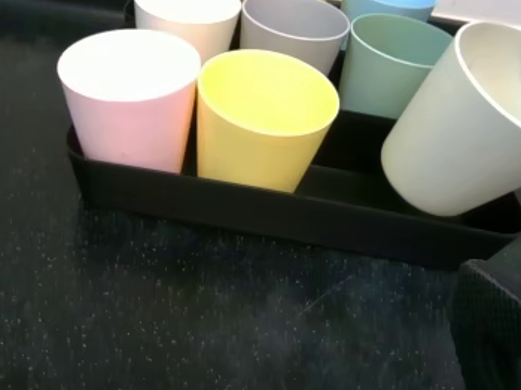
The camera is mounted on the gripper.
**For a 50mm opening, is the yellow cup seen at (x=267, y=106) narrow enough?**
no

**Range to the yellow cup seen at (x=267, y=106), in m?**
About 0.300m.

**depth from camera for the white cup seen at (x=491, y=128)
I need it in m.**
It's roughly 0.212m from the lens.

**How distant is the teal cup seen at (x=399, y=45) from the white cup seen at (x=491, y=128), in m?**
Roughly 0.156m in a straight line.

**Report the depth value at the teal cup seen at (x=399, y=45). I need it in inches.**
Its depth is about 13.9in.

